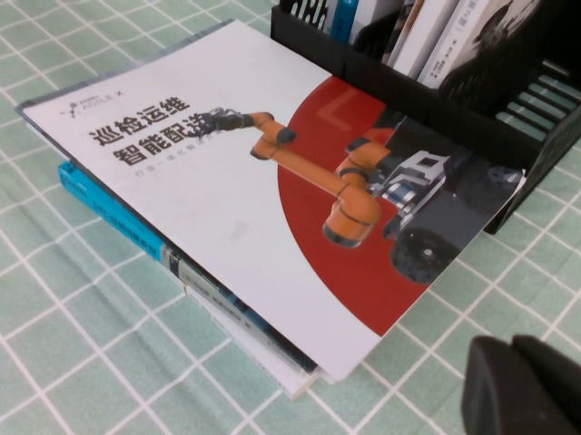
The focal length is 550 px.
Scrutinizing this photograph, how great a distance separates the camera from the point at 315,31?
18.44 inches

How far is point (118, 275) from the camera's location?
0.383 meters

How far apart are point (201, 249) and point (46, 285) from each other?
0.121 metres

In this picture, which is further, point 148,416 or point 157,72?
point 157,72

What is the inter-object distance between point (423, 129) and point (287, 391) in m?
0.229

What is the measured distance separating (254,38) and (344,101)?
120 millimetres

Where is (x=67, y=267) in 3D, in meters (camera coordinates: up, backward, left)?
(-0.031, -0.385, 0.150)

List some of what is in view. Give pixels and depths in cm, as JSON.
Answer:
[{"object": "holder", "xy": [436, 103], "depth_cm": 41.5}, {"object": "blue-spined book", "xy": [110, 204], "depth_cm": 38.2}]

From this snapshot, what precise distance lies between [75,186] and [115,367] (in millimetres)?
141

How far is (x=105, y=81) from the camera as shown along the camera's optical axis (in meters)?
0.451

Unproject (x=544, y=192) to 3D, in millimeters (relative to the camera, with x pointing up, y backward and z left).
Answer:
(27, -477, -225)

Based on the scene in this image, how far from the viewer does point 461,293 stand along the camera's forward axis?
0.399m

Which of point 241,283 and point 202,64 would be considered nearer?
point 241,283

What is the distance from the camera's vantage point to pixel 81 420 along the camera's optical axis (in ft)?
1.056

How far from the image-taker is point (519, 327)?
384mm

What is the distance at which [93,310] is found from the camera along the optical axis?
0.365 meters

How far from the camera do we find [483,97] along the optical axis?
0.497m
